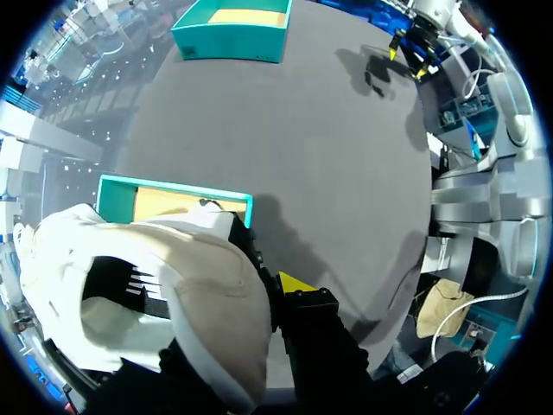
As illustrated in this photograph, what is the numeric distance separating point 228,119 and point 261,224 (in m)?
0.260

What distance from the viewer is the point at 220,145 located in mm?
393

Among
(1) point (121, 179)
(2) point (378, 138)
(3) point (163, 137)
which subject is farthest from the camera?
(2) point (378, 138)

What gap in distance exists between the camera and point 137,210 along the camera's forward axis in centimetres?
36.2

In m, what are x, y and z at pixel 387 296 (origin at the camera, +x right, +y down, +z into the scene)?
(0.371, 0.283, 0.444)

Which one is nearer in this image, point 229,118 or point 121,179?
point 121,179

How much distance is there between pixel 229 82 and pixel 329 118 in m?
0.284

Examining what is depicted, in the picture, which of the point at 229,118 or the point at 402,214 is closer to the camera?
the point at 229,118

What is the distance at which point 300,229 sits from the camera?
1.353 feet

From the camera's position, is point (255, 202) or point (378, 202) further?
point (378, 202)

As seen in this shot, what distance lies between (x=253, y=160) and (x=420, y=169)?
56.1 centimetres

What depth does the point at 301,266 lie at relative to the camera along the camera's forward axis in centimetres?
41.2

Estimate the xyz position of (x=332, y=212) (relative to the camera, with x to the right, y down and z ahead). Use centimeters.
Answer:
(14.7, 1.2, 42.2)

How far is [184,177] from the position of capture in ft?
1.254

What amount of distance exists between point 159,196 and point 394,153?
2.166 feet

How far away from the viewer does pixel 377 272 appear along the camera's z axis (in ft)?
1.437

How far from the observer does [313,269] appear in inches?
16.35

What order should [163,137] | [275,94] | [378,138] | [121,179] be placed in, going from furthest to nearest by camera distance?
[378,138] → [275,94] → [163,137] → [121,179]

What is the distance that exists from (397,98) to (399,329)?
87.7 cm

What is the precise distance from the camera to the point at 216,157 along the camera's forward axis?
0.392 metres

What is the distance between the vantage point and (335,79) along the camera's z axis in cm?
43.2

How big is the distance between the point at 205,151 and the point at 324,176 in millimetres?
286

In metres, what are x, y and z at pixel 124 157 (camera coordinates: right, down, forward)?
(-0.389, -0.132, 0.360)
